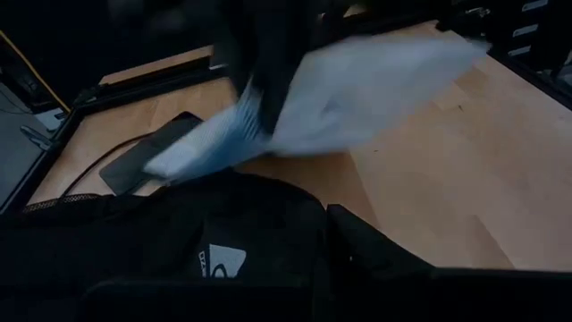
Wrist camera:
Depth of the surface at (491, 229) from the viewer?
Close to 25.5 centimetres.
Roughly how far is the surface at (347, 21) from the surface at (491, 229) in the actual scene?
Straight line: 46.5 centimetres.
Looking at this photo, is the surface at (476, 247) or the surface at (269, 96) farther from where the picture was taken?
The surface at (476, 247) is further.
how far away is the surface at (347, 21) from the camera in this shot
56.6 centimetres from the camera.
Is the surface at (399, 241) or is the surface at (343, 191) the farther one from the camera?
The surface at (343, 191).
